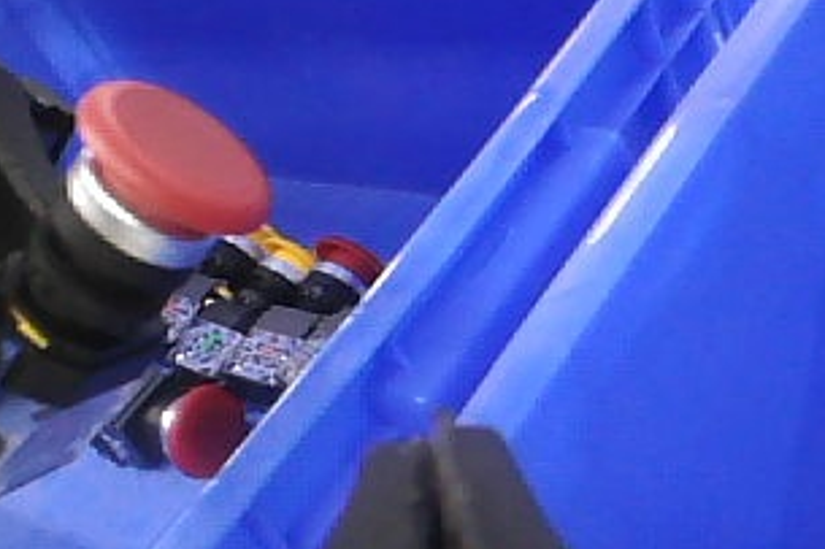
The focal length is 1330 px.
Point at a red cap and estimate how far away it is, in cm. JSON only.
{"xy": [206, 425], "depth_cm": 54.7}
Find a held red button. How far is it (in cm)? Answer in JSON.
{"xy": [171, 158], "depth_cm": 22.2}
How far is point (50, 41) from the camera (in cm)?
71.2
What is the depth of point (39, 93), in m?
0.337
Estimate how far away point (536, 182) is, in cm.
36.2
